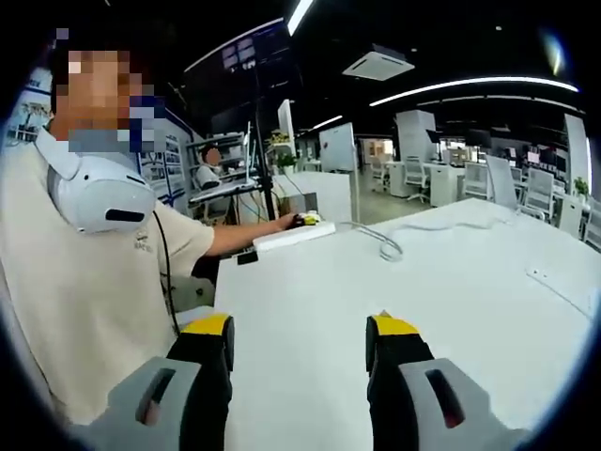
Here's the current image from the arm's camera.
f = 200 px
Operator: Say the depth of pixel (249,384). Answer in centimetres. Digits only.
Robot: 15.7
Operator: Pixel (382,259) or pixel (368,184): which one is farther away from the camera?
Robot: pixel (368,184)
Operator: does the camera sit more than 20 cm from pixel (256,275)
(yes/no)
Robot: Yes
Operator: In three-dimensional space, how far apart are pixel (335,342) and pixel (249,384), in centimetres? Digits only.
Robot: 11.3
